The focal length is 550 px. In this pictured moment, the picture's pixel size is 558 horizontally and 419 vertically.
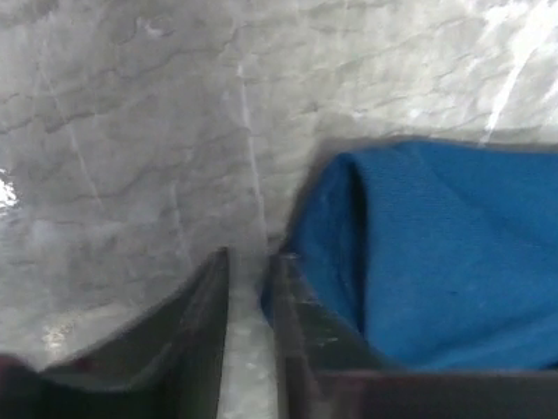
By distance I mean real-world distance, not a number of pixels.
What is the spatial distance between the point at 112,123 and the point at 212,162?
2.7cm

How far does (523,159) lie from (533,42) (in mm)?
35

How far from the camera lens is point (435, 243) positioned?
16.5 cm

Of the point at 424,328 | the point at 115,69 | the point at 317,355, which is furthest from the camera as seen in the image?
the point at 424,328

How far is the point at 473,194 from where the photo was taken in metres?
0.166

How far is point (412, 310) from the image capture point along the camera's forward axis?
0.172 metres

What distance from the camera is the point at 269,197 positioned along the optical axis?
15.3cm

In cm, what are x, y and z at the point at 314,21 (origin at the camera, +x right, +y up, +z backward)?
(0.9, 4.7, -13.7)

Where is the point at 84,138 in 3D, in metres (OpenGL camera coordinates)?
(-0.047, 0.017, -0.130)

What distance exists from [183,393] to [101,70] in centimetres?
8.1

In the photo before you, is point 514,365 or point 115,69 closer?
point 115,69

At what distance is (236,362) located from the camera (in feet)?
0.571

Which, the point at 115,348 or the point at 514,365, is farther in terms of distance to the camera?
the point at 514,365

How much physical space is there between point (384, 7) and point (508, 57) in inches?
1.77

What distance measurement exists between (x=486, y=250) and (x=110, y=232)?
0.371 feet

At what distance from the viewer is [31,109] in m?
0.124

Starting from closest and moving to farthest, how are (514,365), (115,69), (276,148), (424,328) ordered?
(115,69) → (276,148) → (424,328) → (514,365)

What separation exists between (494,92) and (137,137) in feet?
0.345

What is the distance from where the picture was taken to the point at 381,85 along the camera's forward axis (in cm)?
15.0

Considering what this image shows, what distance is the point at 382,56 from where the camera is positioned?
14.7cm

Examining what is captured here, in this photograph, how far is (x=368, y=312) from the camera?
16.8cm

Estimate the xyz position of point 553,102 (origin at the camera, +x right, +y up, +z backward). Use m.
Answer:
(0.087, 0.034, -0.172)

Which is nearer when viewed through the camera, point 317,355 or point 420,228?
point 317,355
